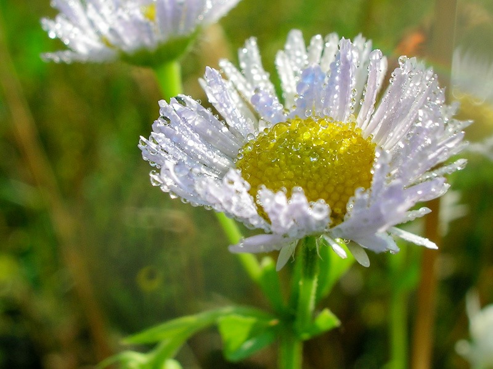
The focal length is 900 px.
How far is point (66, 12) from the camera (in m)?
0.07
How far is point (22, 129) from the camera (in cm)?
8.6
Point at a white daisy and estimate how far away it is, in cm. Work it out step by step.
Pixel: (312, 146)
Edge pixels: (142, 148), (462, 146)
Size in the image = √((462 − 142)² + (148 − 146)²) = 320 px
Physical size ≈ 1.8 cm
Depth = focal length × physical size ÷ size in the image = 900 × 1.8 ÷ 320 = 5.1 cm
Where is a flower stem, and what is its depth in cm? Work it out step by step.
Pixel: (228, 224)
Edge pixels: (163, 65), (256, 281)
Size in the image = √((256 − 163)² + (281 − 65)²) = 235 px
Physical size ≈ 1.7 cm
Depth = focal length × physical size ÷ size in the image = 900 × 1.7 ÷ 235 = 6.5 cm
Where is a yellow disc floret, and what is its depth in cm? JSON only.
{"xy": [310, 161], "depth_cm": 5.1}
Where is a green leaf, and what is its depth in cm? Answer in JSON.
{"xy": [177, 327], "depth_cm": 5.7}
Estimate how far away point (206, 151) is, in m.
0.05
